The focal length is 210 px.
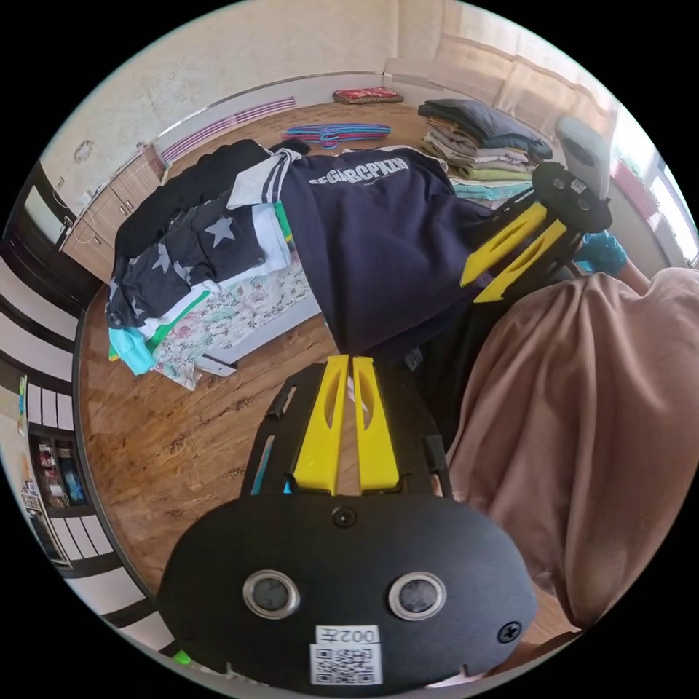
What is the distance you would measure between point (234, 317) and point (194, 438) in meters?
0.740

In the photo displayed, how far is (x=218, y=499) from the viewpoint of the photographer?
2.346 ft

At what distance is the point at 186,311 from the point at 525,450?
2.102 ft

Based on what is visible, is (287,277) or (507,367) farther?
(287,277)

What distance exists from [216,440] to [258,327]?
0.618m

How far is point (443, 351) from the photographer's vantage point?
0.219 meters

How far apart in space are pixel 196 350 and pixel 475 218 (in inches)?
33.21

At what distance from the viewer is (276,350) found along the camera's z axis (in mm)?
916

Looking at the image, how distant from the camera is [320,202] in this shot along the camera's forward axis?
13.88 inches

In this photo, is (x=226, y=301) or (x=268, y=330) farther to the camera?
(x=268, y=330)

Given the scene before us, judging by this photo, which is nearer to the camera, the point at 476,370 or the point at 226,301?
the point at 476,370

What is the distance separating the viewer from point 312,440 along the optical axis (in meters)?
0.073

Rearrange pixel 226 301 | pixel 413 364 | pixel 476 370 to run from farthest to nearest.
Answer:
pixel 226 301
pixel 413 364
pixel 476 370

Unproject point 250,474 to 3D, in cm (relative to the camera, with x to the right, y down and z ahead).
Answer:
(-3.6, 4.2, 6.0)

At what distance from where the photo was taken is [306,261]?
0.367 meters

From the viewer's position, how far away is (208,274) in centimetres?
36.0

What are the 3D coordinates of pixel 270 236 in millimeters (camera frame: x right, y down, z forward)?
(-169, -243, 363)

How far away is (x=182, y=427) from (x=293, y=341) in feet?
2.528

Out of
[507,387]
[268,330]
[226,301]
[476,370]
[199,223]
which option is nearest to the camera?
[507,387]

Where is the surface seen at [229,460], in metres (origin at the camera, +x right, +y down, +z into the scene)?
(-0.569, 0.490, 0.774)

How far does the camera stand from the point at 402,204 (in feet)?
1.358

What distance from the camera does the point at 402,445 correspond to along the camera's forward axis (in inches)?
2.77

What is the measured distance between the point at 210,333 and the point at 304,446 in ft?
2.034
